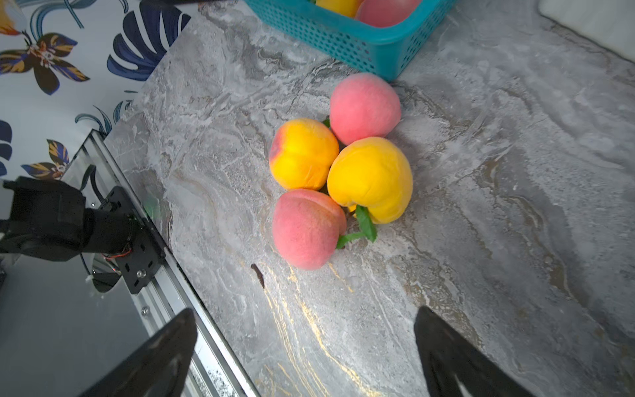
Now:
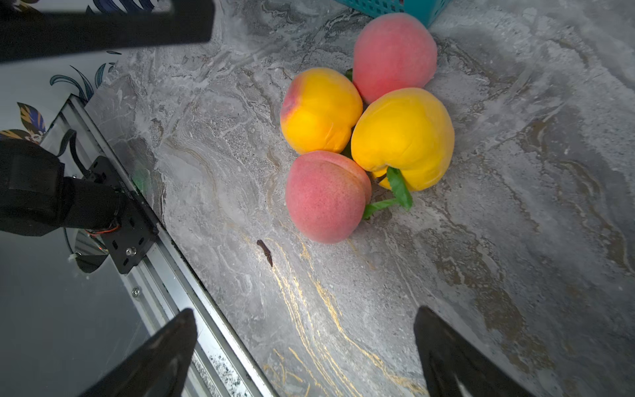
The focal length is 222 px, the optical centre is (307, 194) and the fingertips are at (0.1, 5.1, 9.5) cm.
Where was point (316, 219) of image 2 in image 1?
[295, 250]
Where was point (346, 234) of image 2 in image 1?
[323, 262]
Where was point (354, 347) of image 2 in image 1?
[334, 364]
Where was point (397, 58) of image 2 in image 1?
[362, 113]
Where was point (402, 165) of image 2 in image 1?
[367, 204]
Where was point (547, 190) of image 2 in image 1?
[498, 221]
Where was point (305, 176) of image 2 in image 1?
[286, 213]
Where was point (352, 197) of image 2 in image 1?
[325, 231]
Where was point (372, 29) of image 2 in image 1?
[343, 87]
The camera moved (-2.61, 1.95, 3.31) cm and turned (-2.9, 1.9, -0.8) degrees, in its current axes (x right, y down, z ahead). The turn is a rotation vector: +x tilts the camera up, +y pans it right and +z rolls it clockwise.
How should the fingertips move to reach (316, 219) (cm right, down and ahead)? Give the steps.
Match in image 1: (295, 250)
Lens distortion: small
Corrected for the turn = (295, 250) rotated by (2.9, -1.9, 0.8) degrees = (287, 238)
Disparity in x = 287 - 316 = -29 px
Pixels from centre = 287 - 307 = -20 px
Depth = (focal length · move right - pixels from centre · move ahead) / disparity = (222 · (-2.61) - (-20) · 3.31) / (-29) = (-579.42 - (-66.2)) / (-29) = -513.22 / (-29) = 17.7 cm
Right of the camera ≈ 0.7 cm
Down from the camera ≈ 1.8 cm
From the fingertips = (right, down, depth) - fingertips = (0.7, 1.8, 17.7) - (0.1, 5.1, 9.5) = (0.6, -3.3, 8.2) cm
If I closed now, would that point be between the fingertips? no
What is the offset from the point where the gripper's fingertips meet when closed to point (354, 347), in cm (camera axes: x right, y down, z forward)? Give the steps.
Match in image 1: (334, 364)
Lens distortion: small
Corrected for the turn = (334, 364) rotated by (2.9, -1.9, 0.8) degrees = (324, 347)
Disparity in x = 324 - 354 = -30 px
Pixels from centre = 324 - 307 = 17 px
Depth = (focal length · move right - pixels from centre · move ahead) / disparity = (222 · (-2.61) - 17 · 3.31) / (-30) = (-579.42 - 56.27) / (-30) = -635.69 / (-30) = 21.2 cm
Right of the camera ≈ 4.5 cm
Down from the camera ≈ 13.7 cm
From the fingertips = (right, down, depth) - fingertips = (4.5, 13.7, 21.2) - (0.1, 5.1, 9.5) = (4.4, 8.6, 11.7) cm
If I closed now, would that point be between the fingertips? no
